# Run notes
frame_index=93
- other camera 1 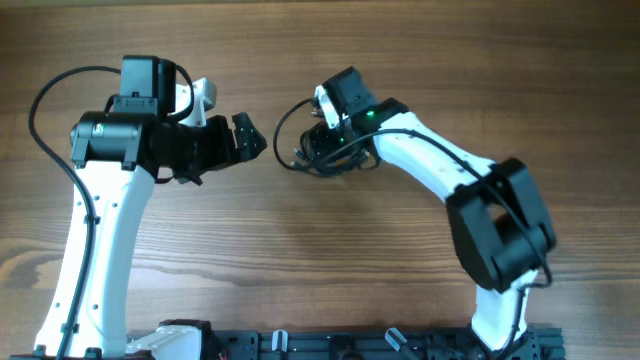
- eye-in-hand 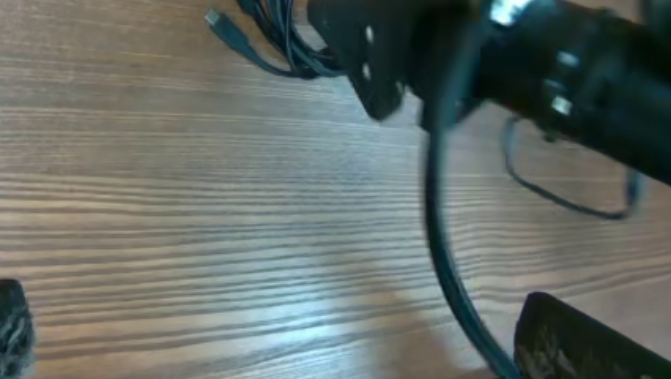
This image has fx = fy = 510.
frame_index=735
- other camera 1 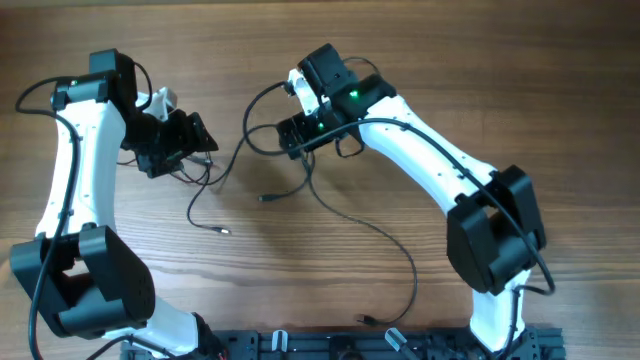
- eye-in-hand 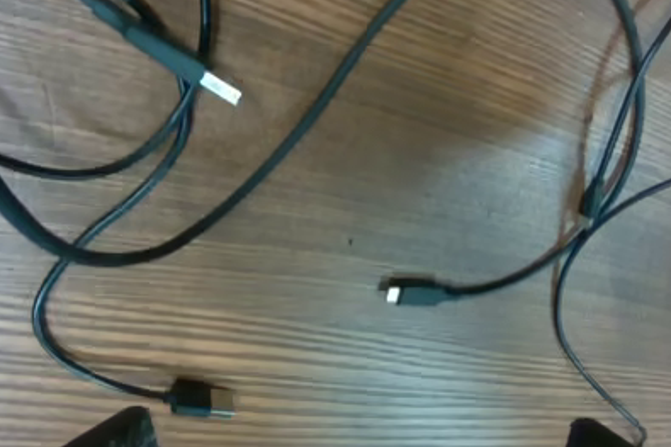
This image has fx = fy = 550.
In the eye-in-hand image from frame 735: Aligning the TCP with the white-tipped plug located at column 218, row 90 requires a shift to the left.
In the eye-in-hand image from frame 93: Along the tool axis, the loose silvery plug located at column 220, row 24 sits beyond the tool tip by 24.3cm.
